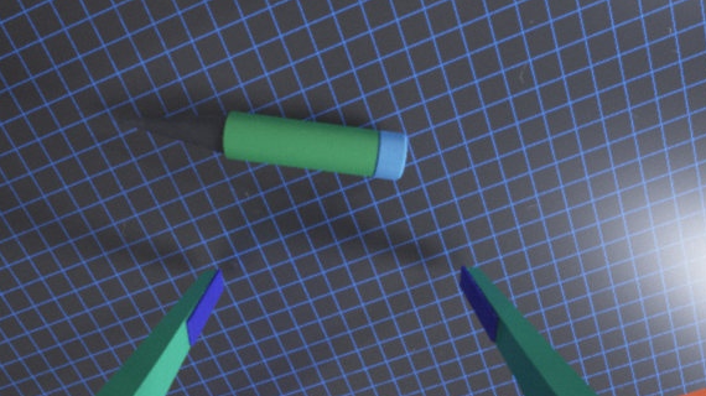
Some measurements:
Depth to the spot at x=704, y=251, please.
Looks like 178 millimetres.
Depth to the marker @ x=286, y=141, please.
Looks like 138 millimetres.
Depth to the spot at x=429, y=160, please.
Looks like 161 millimetres.
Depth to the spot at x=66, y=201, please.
Looks like 159 millimetres.
